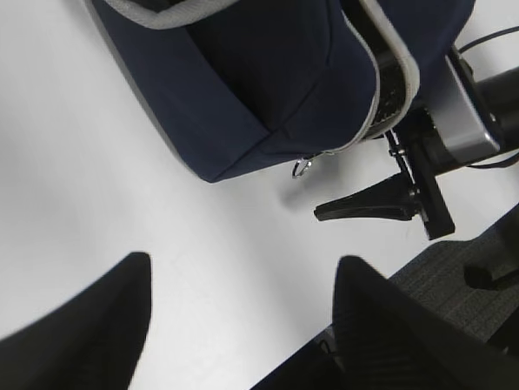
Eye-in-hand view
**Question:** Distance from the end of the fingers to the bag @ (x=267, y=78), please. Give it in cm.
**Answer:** approximately 14.2 centimeters

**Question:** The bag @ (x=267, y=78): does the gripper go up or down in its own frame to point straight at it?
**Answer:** up

